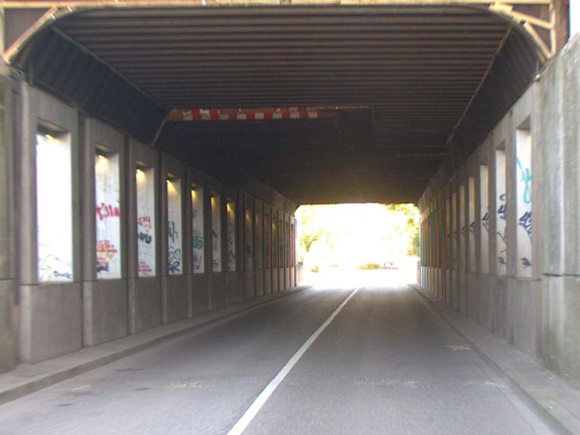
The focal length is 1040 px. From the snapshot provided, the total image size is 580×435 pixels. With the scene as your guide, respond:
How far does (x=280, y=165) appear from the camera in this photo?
117ft

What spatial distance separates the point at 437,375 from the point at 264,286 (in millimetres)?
30810

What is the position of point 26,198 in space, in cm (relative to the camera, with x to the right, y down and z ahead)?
(-374, -25, 1526)

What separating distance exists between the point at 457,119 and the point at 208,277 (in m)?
9.02

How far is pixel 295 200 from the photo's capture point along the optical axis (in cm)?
5523

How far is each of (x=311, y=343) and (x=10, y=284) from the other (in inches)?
258

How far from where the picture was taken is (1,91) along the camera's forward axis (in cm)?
1424

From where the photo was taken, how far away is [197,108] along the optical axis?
23615 mm

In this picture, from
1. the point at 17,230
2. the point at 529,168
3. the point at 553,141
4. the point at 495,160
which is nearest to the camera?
the point at 553,141

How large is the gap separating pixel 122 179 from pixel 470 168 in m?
9.29

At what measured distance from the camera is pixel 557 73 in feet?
42.0

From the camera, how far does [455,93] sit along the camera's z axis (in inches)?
863

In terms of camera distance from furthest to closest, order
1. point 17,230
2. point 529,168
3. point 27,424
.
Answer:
point 529,168
point 17,230
point 27,424

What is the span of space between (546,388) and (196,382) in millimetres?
4746

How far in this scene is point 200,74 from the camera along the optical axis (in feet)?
64.7

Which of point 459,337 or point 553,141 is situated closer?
point 553,141

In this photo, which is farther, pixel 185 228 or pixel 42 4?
pixel 185 228

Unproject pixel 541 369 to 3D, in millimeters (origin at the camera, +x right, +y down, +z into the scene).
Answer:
(3254, 1869, 13211)

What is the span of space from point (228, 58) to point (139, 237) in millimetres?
5053

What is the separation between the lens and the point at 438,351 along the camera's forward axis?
1781 centimetres

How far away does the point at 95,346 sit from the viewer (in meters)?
18.3

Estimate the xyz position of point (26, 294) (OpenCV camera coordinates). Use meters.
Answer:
(-3.74, 1.05, 15.21)
